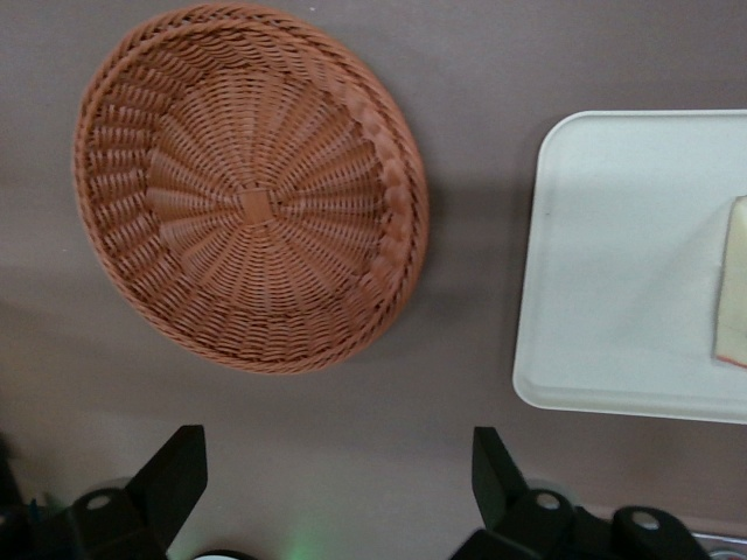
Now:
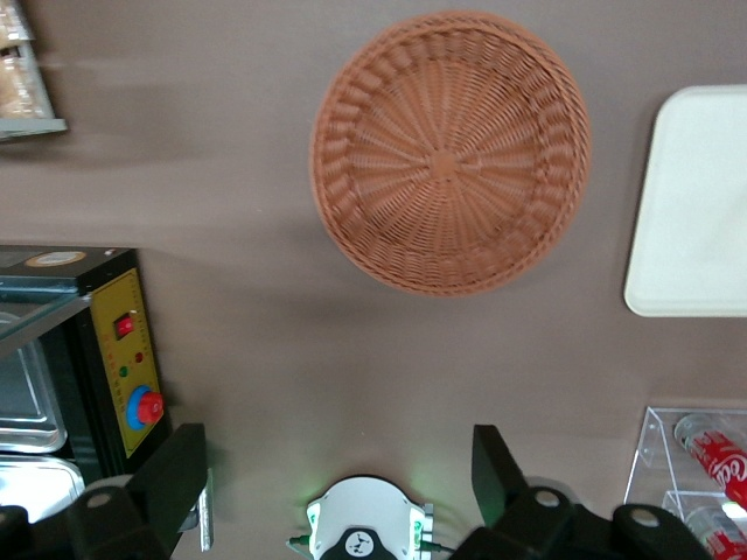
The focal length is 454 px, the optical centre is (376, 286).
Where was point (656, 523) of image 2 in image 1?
on the gripper
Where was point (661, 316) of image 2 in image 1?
[565, 407]
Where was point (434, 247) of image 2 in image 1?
[265, 307]
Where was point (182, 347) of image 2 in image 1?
[10, 397]
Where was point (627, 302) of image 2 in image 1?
[516, 390]
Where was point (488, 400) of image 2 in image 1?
[358, 485]
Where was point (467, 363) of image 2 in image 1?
[328, 441]
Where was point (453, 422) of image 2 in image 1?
[320, 505]
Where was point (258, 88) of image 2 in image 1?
[32, 102]
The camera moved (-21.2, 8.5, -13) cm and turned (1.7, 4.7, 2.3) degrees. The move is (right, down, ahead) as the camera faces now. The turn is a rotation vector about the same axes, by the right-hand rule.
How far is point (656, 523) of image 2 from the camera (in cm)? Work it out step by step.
In image 1: it moves with the camera, so can't triangulate
Depth ~ 9.3 cm
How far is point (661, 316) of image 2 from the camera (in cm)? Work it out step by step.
In image 1: (565, 407)
Lens distortion: small
Without the rotation = (565, 407) rotated by (-1.7, -4.7, -2.3) degrees = (529, 411)
Disparity in x = 529 - 661 = -132 px
Pixels from centre = 529 - 376 = 153 px
Depth = (focal length * move right - pixels from centre * move ahead) / disparity = (454 * (-21.2) - 153 * (-13)) / (-132) = (-9624.8 - (-1989)) / (-132) = -7635.8 / (-132) = 57.8 cm
